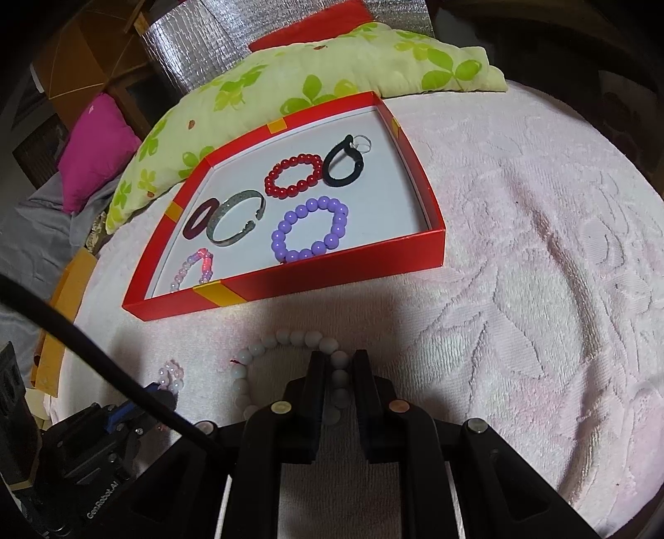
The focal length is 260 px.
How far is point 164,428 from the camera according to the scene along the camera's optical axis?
0.442 feet

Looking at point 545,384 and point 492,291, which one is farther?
point 492,291

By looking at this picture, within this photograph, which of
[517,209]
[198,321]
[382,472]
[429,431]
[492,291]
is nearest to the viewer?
[429,431]

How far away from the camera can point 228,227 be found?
0.703ft

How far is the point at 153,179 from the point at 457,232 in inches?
20.61

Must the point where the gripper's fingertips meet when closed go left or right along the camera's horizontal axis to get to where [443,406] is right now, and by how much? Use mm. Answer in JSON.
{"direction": "right", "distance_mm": 46}

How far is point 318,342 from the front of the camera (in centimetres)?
13.3

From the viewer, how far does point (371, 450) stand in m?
0.066

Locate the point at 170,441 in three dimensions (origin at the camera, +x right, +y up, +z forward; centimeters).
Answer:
(-11.7, -10.5, 12.9)

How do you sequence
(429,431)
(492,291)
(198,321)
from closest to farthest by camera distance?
(429,431)
(492,291)
(198,321)

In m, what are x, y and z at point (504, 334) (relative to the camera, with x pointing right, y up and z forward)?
(0.082, -0.021, 0.105)

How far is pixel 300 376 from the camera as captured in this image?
12.8cm

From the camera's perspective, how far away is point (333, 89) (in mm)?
288

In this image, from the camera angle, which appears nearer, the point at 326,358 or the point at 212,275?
the point at 326,358

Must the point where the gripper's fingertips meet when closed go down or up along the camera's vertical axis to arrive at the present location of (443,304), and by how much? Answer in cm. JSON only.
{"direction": "up", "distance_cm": 3.0}

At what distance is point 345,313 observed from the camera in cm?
13.9

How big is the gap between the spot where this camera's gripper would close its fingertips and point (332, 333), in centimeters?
1.6

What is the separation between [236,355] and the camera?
5.75 inches

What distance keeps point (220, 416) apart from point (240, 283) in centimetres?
8.2

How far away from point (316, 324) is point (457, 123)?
268 millimetres

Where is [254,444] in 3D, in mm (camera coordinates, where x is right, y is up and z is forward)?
(-24, -44, 61)

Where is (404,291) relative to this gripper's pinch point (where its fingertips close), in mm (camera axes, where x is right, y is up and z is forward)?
(35, 37, 5)

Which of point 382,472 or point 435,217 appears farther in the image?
point 435,217

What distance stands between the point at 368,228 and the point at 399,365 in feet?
0.292

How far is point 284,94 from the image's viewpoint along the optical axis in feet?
0.960

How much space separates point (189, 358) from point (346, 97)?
0.333 meters

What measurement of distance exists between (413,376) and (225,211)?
0.224m
